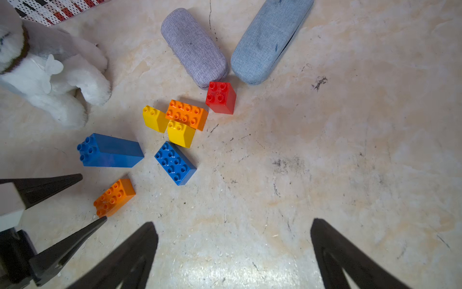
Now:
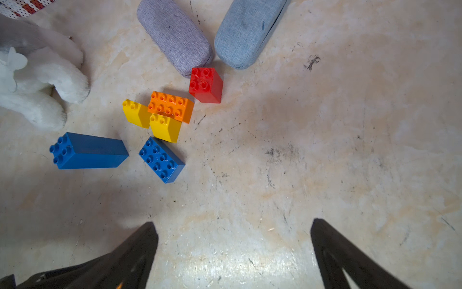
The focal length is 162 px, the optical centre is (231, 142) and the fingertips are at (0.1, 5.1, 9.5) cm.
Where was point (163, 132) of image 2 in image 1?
[179, 137]
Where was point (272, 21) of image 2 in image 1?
[284, 44]
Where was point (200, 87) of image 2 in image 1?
[216, 99]
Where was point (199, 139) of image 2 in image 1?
[211, 146]
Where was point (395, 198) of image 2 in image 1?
[393, 213]
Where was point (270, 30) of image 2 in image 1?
[282, 51]
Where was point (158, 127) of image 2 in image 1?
[174, 133]
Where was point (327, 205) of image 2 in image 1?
[329, 216]
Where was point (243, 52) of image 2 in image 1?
[257, 70]
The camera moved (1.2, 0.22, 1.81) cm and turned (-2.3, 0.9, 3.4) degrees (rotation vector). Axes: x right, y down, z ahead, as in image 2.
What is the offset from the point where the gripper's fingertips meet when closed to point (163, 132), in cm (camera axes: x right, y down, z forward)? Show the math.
Match in image 1: (179, 137)
Lens distortion: small
Corrected for the turn = (179, 137) rotated by (2.3, -0.9, -3.4) degrees = (176, 134)
Disparity in x = 176 - 163 = 13 px
Pixels from centre = 176 - 231 = -55 px
Depth = (focal length * move right - pixels from centre * move ahead) / disparity = (162 * 1.2 - (-55) * 1.81) / 13 = (194.4 - (-99.55)) / 13 = 293.95 / 13 = 22.6 cm
Right of the camera = (x - centre x) * depth / focal length = (163 - 231) * 22.6 / 162 = -9.5 cm
Down from the camera = (y - centre y) * depth / focal length = (132 - 142) * 22.6 / 162 = -1.4 cm
From the fingertips = (right, down, depth) - fingertips = (-9.5, -1.4, 22.6) - (0.1, 5.1, 9.5) = (-9.6, -6.5, 13.1) cm
Would the fingertips close on that exact spot? no
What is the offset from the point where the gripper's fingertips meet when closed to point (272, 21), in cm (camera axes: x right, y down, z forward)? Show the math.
Match in image 1: (284, 44)
Lens distortion: small
Corrected for the turn = (284, 44) rotated by (2.3, -0.9, -3.4) degrees = (276, 32)
Disparity in y = 32 - 21 = 11 px
Pixels from centre = 32 - 142 = -110 px
Depth = (focal length * move down - pixels from centre * move ahead) / disparity = (162 * 0.22 - (-110) * 1.81) / 11 = (35.64 - (-199.1)) / 11 = 234.74 / 11 = 21.3 cm
Right of the camera ~ 5.3 cm
Down from the camera ~ -14.8 cm
From the fingertips = (right, down, depth) - fingertips = (5.3, -14.8, 21.3) - (0.1, 5.1, 9.5) = (5.2, -19.9, 11.8) cm
Would the fingertips close on that exact spot? no
